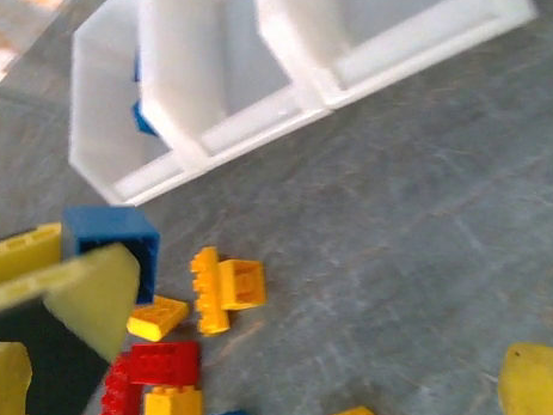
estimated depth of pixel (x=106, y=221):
191 millimetres
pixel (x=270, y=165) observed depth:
361 millimetres
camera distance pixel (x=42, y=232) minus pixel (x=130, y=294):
34 millimetres
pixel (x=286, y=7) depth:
266 millimetres
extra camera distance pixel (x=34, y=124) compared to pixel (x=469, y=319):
433 millimetres
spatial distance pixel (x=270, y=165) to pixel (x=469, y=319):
179 millimetres
